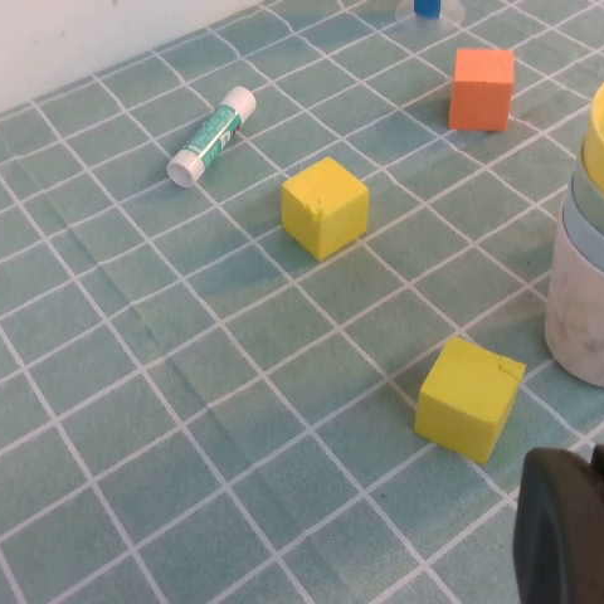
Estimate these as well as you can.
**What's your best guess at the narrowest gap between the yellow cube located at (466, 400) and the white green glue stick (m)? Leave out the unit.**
0.204

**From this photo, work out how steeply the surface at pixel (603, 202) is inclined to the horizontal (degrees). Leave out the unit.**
88

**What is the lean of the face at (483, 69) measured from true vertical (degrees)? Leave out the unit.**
88

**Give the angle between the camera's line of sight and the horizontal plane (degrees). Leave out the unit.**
50

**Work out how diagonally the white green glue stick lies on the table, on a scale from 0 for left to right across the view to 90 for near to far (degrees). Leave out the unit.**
61

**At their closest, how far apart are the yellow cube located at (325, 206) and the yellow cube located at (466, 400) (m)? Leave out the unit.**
0.100

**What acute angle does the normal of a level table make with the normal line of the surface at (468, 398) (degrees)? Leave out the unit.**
3

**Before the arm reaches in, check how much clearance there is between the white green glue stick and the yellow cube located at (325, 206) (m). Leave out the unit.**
0.071

